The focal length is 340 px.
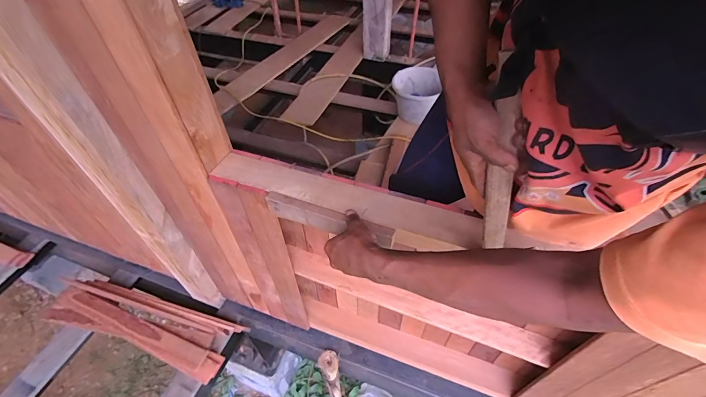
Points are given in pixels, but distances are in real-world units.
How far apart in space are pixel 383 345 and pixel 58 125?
927mm

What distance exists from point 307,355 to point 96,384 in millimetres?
1453

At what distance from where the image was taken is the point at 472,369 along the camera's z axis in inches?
37.76

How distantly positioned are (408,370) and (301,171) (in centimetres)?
71.8

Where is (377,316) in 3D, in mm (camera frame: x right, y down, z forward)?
(74, 360, 1054)

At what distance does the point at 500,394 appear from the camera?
36.31 inches

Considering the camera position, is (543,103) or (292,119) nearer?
(543,103)

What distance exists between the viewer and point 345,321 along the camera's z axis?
3.490 feet

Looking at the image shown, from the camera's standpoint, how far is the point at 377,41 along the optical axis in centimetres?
211.2

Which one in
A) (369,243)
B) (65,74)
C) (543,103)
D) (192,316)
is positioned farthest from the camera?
(192,316)

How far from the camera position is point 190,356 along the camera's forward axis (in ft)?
3.624

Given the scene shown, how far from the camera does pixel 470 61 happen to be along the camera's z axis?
0.398 m

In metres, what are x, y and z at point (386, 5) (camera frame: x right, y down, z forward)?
(0.190, -1.107, 1.972)

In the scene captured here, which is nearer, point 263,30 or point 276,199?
point 276,199

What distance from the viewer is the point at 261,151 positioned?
5.566 ft

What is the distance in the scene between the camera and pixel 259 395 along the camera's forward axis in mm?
1832

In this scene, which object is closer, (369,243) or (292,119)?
(369,243)

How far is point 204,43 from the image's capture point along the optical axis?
2.540 m

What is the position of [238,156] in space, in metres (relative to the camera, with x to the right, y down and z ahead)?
(-0.228, -0.083, 0.689)

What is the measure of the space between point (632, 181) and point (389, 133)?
1354 mm

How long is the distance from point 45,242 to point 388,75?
2009 mm

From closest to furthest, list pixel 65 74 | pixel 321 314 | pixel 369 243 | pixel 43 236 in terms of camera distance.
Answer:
pixel 369 243
pixel 65 74
pixel 321 314
pixel 43 236

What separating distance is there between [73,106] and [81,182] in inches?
16.42
